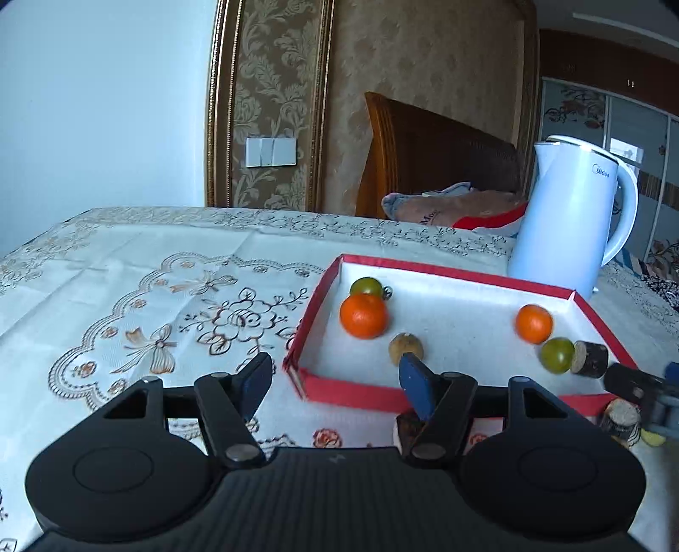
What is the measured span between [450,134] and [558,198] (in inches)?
51.77

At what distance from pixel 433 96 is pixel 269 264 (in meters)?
1.477

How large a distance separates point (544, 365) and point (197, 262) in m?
0.422

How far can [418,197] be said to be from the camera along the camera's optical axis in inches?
46.52

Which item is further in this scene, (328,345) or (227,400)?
(328,345)

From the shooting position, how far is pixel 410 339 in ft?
0.793

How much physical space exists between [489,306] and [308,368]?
0.759ft

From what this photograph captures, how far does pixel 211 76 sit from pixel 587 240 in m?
0.924

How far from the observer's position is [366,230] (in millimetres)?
564

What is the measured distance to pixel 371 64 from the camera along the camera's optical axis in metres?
1.074

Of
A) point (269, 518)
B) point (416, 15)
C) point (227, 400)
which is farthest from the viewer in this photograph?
point (416, 15)

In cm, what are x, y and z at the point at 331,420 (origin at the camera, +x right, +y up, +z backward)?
(-0.3, -9.2, -19.9)

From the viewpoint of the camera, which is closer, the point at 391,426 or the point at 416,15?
the point at 391,426

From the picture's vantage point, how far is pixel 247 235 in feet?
1.600

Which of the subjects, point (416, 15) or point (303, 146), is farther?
point (416, 15)

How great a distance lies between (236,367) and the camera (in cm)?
23.5

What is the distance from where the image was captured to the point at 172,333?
25.8 cm

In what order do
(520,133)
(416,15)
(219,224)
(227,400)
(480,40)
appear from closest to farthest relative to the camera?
(227,400), (219,224), (416,15), (480,40), (520,133)

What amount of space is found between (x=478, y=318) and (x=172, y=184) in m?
0.854

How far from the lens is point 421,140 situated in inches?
50.69

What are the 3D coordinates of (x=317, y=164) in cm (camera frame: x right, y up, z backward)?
(-6.5, 41.3, -105.6)

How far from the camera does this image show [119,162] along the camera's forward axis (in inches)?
27.96

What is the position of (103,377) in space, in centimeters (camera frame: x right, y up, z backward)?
(-18.5, -7.6, -19.6)
